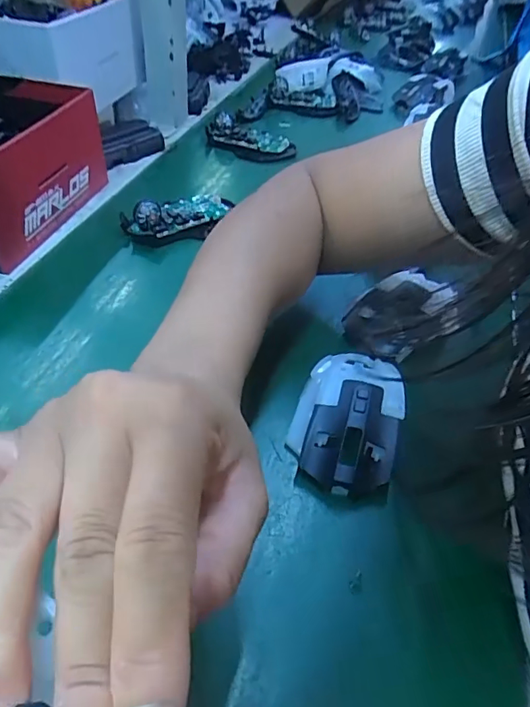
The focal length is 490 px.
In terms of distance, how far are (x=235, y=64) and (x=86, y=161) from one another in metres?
0.428

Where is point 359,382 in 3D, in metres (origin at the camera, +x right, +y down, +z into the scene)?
(0.058, 0.020, 0.308)

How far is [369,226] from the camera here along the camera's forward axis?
0.313 metres

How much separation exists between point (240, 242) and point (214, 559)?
0.210m

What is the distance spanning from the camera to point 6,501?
0.113 meters

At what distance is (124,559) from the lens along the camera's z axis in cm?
10.3

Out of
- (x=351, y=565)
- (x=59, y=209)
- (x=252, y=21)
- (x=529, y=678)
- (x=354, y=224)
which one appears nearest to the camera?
(x=529, y=678)

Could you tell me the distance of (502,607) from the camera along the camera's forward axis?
9.86 inches

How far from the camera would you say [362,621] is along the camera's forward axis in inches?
10.08

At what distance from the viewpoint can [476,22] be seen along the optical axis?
1139 mm

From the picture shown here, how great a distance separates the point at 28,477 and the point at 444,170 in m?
0.246

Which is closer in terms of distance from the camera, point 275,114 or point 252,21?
point 275,114

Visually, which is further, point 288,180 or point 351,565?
point 288,180

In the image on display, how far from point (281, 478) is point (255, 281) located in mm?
117

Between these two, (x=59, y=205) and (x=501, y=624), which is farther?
(x=59, y=205)

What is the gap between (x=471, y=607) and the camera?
0.253 metres

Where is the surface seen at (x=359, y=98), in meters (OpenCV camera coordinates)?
(0.130, -0.348, 0.735)

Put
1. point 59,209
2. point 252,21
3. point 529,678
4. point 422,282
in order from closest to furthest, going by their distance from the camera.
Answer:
point 529,678, point 422,282, point 59,209, point 252,21

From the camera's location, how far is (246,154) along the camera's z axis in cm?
61.8

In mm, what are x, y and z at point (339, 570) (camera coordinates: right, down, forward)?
(42, 125, 271)

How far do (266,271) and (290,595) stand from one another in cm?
18.5

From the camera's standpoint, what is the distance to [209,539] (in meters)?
0.138

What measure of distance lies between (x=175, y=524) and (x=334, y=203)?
0.245 metres
